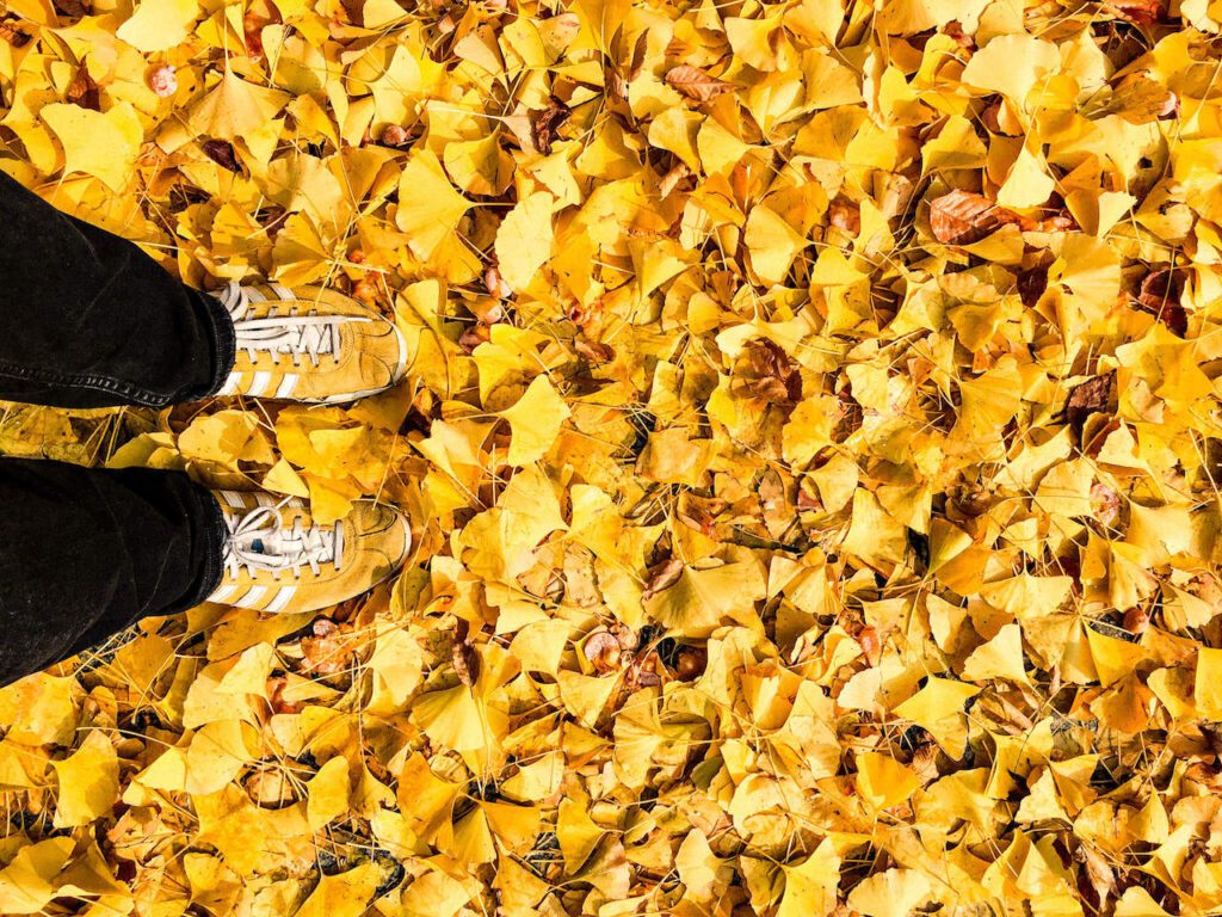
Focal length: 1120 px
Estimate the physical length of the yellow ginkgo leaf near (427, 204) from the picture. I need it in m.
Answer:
0.095
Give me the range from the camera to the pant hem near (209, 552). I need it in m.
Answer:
0.957
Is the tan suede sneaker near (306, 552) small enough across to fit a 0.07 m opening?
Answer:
No
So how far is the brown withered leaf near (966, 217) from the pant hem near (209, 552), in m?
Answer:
0.745
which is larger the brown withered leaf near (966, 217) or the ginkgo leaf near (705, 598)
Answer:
ginkgo leaf
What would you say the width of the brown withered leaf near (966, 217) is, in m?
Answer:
0.050
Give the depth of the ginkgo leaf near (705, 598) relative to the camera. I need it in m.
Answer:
1.024
